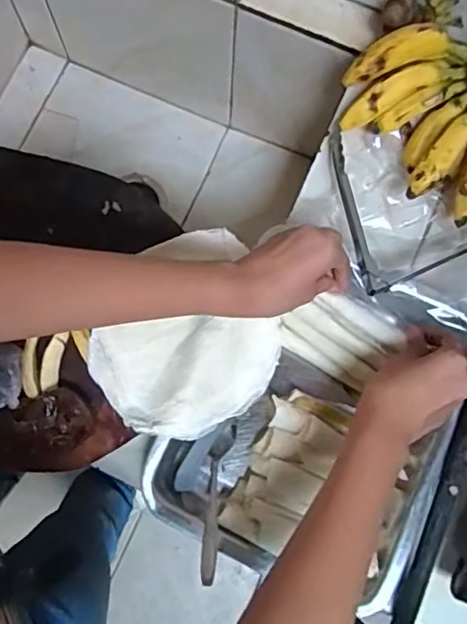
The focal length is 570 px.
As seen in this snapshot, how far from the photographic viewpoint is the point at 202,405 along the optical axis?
1.748 feet

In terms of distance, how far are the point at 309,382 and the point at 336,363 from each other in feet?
0.112

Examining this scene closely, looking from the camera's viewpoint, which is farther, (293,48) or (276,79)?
(276,79)

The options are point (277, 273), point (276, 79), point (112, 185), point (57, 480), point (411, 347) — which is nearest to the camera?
point (277, 273)

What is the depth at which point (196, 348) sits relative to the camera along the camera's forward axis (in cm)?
53.8

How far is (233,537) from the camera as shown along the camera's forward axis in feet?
1.686

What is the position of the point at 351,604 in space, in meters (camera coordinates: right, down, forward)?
(0.076, 0.188, 0.376)

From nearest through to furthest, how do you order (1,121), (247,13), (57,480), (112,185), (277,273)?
(277,273) → (112,185) → (247,13) → (1,121) → (57,480)

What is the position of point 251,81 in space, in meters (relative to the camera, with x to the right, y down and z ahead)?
(0.025, -0.328, 0.806)

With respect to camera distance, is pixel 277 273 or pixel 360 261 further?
pixel 360 261

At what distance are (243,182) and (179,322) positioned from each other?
433mm

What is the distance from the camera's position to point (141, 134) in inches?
36.59

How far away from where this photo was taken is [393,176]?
612mm

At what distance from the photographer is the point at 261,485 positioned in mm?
527

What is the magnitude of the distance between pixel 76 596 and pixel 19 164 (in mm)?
452

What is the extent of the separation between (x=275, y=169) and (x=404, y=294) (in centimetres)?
43.0

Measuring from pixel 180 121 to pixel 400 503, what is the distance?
2.187ft

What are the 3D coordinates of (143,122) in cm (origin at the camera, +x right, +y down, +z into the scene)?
(-14.8, -31.3, 93.0)

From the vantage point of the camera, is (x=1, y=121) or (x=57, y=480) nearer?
(x=1, y=121)

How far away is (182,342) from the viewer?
1.815ft

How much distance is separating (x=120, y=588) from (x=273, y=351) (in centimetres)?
92.8

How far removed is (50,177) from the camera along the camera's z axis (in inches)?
23.19

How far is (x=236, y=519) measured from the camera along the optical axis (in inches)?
20.06
